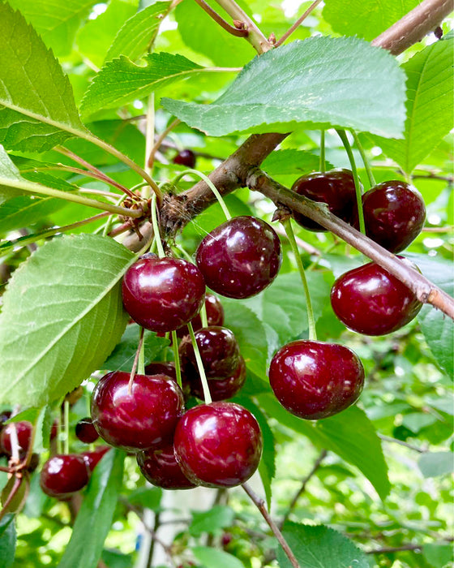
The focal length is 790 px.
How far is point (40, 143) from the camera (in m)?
0.204
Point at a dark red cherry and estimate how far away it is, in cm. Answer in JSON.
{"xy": [315, 378], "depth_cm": 18.9}
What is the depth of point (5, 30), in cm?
17.9
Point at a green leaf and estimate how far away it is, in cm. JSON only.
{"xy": [308, 91], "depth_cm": 17.2}
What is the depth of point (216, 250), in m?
0.191
